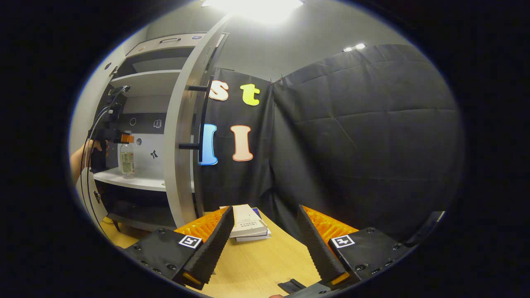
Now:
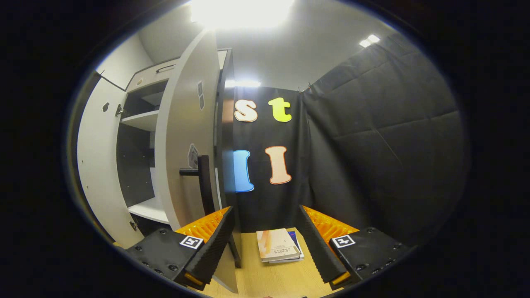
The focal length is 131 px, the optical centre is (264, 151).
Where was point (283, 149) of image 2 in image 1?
[247, 129]
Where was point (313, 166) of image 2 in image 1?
[273, 148]
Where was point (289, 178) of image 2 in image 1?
[251, 156]
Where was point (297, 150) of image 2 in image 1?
[260, 133]
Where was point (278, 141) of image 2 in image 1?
[243, 121]
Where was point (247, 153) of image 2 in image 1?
[214, 128]
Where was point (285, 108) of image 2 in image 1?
[255, 94]
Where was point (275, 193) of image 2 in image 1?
[237, 170]
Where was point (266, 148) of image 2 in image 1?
[232, 126]
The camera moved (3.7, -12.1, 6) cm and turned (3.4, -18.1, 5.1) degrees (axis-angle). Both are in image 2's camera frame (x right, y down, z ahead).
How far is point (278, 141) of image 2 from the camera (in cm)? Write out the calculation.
In image 1: (243, 121)
Lens distortion: too large to triangulate
Depth by eye ~ 99.4 cm
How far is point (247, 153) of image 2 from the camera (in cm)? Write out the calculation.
In image 1: (214, 128)
Lens distortion: too large to triangulate
Depth by eye ~ 84.0 cm
